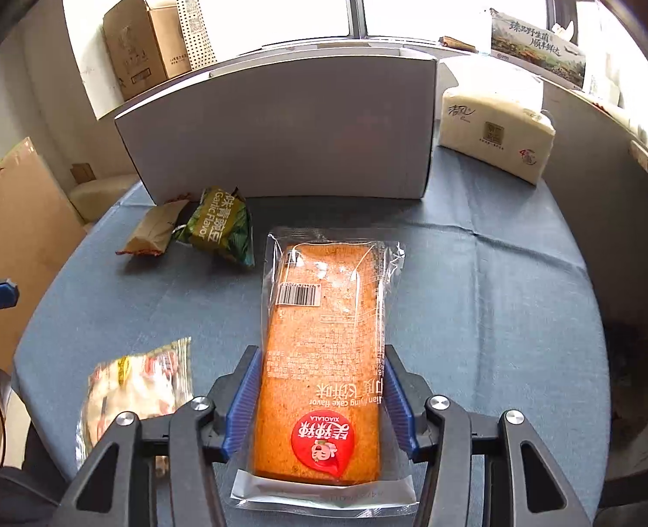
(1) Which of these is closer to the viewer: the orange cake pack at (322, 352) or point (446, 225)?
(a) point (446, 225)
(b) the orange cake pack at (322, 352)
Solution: b
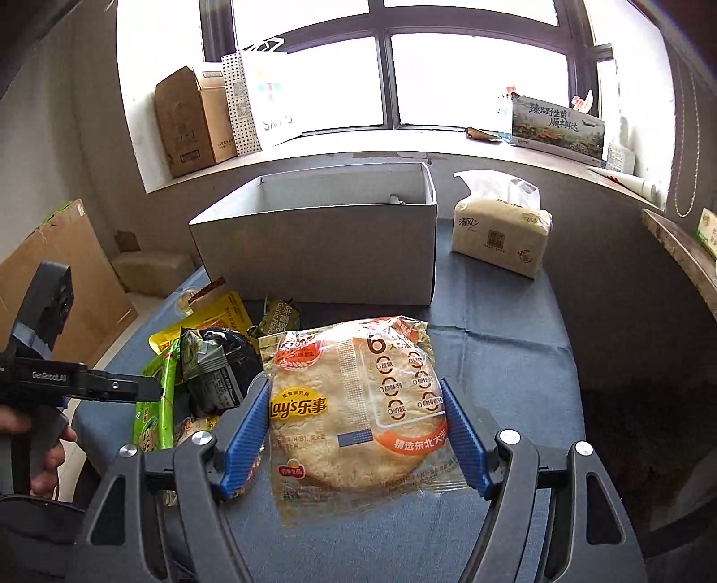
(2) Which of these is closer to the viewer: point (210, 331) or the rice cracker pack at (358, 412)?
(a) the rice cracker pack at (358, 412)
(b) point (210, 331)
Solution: a
